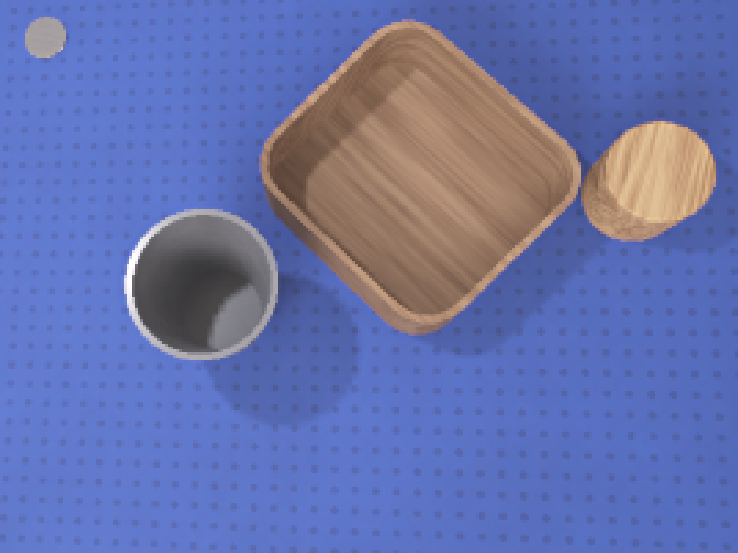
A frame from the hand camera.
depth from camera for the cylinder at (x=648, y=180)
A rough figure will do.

~46 centimeters

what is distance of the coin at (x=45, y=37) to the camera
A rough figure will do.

~50 centimeters

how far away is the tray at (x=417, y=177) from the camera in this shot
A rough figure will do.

~50 centimeters

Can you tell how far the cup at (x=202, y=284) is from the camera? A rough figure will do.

~48 centimeters

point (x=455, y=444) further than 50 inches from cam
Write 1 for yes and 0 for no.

0

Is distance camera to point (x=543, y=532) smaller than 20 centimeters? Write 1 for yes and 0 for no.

0

